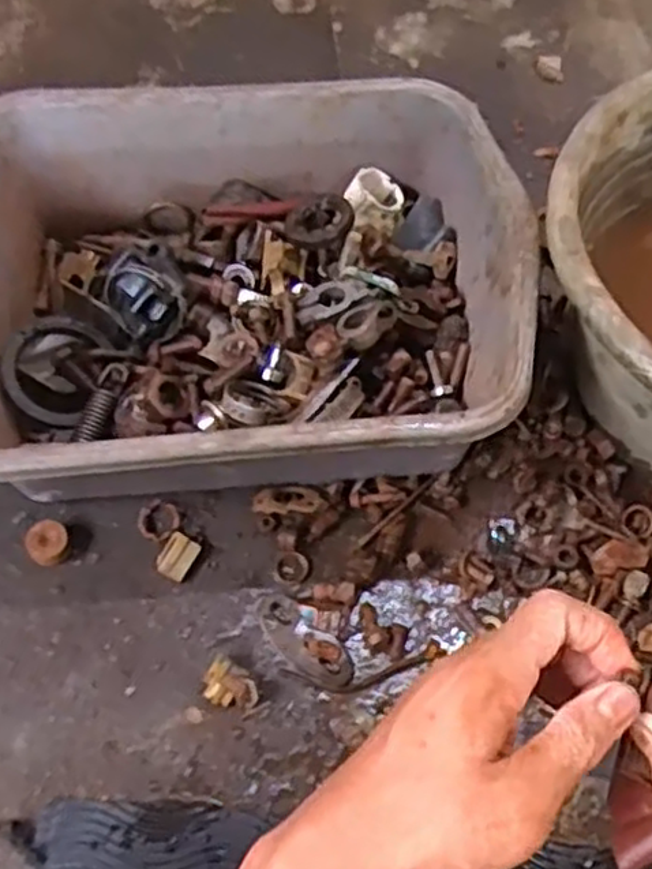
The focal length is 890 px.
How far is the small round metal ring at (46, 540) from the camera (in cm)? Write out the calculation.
Opposite edges: (46, 518), (46, 567)
Physical size ≈ 3.0 cm
Size in pixels = 567 - 518 = 49 px
Distance = focal length · physical size / size in pixels = 890 · 3.0 / 49 = 54.5 cm
